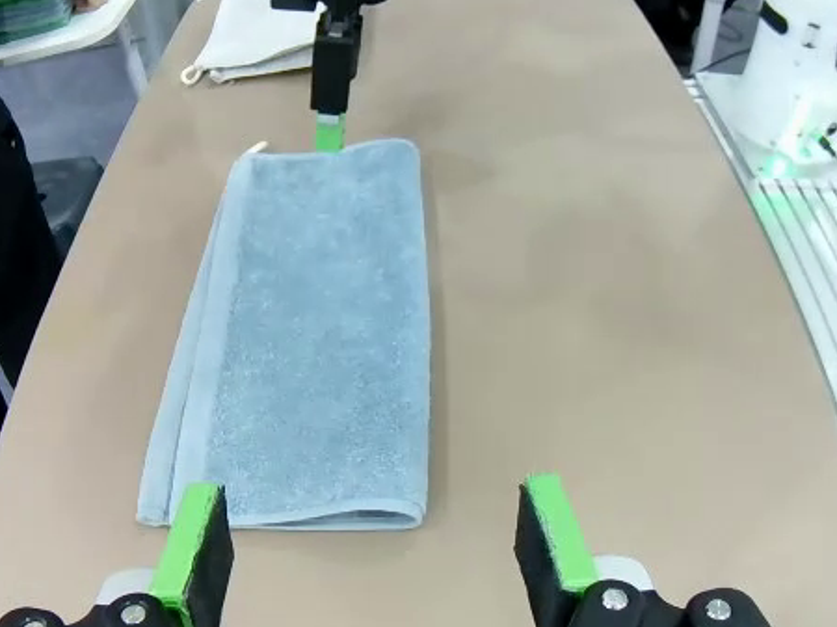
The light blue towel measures 180 mm across.
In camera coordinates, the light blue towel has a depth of 433 mm.
